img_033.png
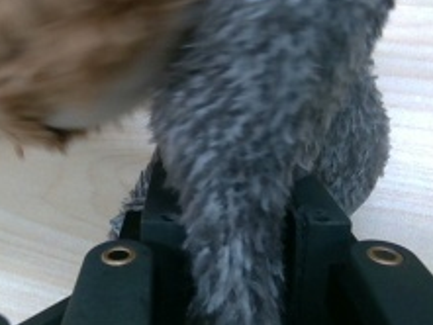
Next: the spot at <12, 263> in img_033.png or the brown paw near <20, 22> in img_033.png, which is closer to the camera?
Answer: brown paw near <20, 22> in img_033.png
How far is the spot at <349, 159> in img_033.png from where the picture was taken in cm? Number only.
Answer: 11.1
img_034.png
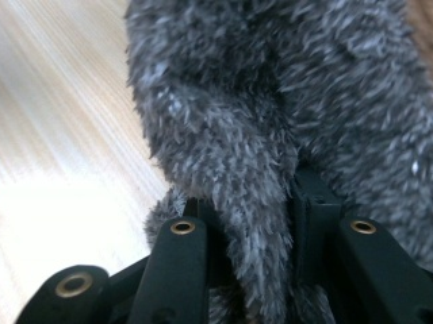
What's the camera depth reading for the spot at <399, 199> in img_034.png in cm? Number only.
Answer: 9.1
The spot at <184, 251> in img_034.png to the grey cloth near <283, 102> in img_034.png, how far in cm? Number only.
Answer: 5.9
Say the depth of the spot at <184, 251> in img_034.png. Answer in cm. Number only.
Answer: 6.6
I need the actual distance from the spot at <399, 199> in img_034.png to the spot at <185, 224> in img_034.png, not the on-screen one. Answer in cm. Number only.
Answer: 6.9
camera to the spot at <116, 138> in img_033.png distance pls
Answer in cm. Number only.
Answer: 18.4
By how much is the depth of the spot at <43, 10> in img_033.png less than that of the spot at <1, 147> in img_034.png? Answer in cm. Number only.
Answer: 10.5
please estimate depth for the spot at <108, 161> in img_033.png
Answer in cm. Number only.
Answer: 18.0
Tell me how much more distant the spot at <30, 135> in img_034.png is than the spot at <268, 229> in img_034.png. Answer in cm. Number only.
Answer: 9.8
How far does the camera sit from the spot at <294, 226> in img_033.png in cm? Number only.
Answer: 7.7
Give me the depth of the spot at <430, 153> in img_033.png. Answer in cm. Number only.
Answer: 17.8
